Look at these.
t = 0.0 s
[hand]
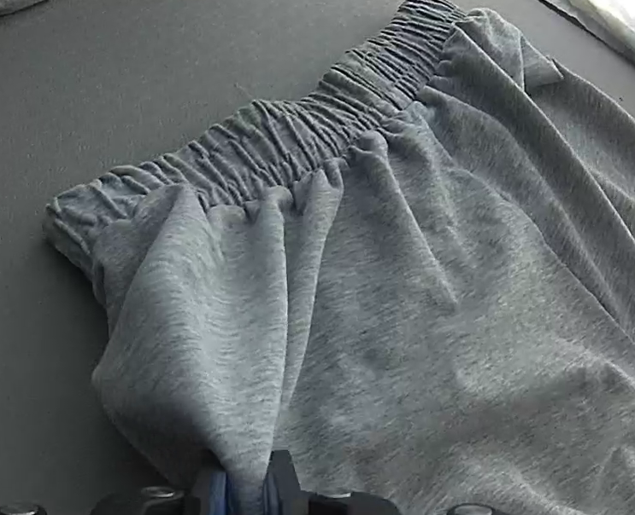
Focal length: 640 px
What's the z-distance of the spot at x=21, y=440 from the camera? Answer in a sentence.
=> Seen from the camera, the spot at x=21, y=440 lies at a depth of 191 millimeters.
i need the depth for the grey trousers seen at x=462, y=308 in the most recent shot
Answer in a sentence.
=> Measured from the camera, the grey trousers seen at x=462, y=308 in the most recent shot is 257 millimeters away.
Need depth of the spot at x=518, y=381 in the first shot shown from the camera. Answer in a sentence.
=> The spot at x=518, y=381 in the first shot shown appears at a camera distance of 240 millimeters.
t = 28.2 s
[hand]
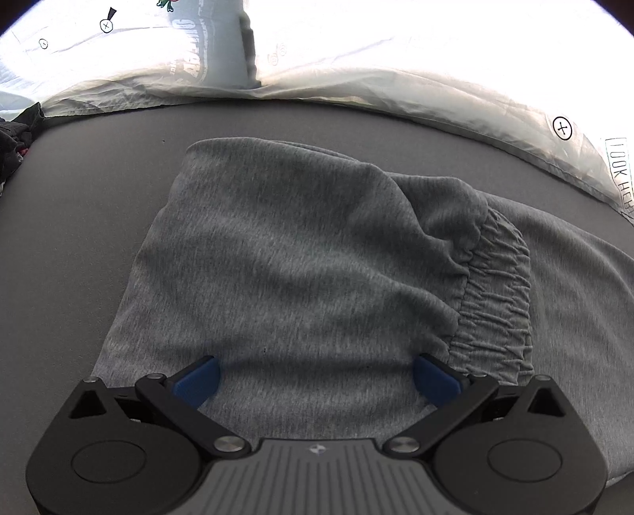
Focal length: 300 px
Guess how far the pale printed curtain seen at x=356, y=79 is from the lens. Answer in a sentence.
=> From the lens, the pale printed curtain seen at x=356, y=79 is about 250 millimeters away.
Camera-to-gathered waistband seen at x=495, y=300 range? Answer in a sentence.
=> The distance from the camera to the gathered waistband seen at x=495, y=300 is 137 millimeters.
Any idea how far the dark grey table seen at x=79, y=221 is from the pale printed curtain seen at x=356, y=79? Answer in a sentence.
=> The distance separating the dark grey table seen at x=79, y=221 and the pale printed curtain seen at x=356, y=79 is roughly 313 millimeters.
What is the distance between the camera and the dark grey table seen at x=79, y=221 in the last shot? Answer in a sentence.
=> Looking through the camera, the dark grey table seen at x=79, y=221 in the last shot is about 214 millimeters away.
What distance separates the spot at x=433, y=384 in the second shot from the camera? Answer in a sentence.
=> The distance between the lens and the spot at x=433, y=384 in the second shot is 111 millimeters.
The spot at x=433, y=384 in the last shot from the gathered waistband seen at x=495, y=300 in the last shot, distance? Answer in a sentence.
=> Between the spot at x=433, y=384 in the last shot and the gathered waistband seen at x=495, y=300 in the last shot, the distance is 63 millimeters.
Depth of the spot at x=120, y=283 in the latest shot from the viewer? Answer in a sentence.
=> Relative to the camera, the spot at x=120, y=283 in the latest shot sits at a depth of 181 millimeters.
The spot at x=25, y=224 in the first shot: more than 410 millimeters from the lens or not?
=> No
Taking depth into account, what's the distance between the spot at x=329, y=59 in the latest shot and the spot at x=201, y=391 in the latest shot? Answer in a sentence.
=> A straight line from the spot at x=329, y=59 in the latest shot to the spot at x=201, y=391 in the latest shot would be 307 millimeters long.
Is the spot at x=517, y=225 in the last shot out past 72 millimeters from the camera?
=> Yes
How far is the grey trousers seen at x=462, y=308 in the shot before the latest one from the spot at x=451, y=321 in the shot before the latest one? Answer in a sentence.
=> The actual distance between the grey trousers seen at x=462, y=308 in the shot before the latest one and the spot at x=451, y=321 in the shot before the latest one is close to 10 millimeters.
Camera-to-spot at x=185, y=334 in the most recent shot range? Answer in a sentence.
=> The spot at x=185, y=334 in the most recent shot appears at a camera distance of 152 millimeters.
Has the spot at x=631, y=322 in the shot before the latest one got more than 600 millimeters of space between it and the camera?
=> No
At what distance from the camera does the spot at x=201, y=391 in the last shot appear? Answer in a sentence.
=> The distance from the camera to the spot at x=201, y=391 in the last shot comes out to 114 millimeters.
